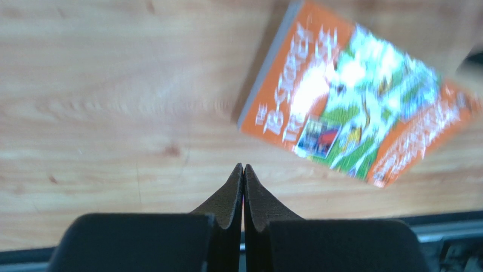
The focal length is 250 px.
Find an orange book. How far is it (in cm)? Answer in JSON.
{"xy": [351, 104], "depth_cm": 24.2}
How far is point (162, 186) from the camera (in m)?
0.284
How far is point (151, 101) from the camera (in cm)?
25.0
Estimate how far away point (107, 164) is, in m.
0.266
